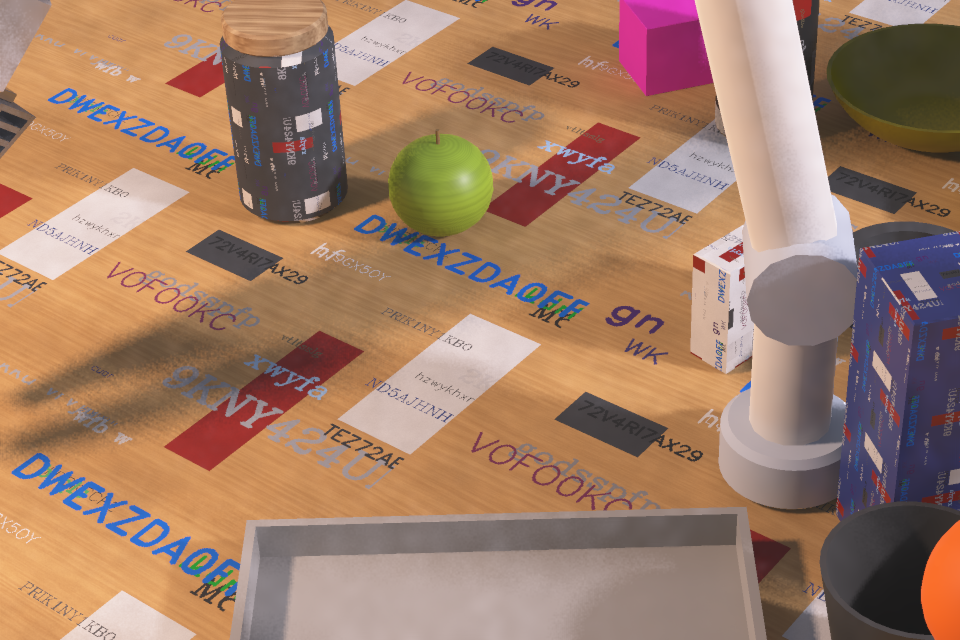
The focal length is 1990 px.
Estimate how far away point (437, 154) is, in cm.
125.8
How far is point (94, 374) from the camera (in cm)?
119.0
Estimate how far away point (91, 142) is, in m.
1.404
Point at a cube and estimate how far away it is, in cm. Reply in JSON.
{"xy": [662, 45], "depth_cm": 140.3}
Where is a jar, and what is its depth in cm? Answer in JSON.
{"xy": [284, 108], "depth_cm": 125.3}
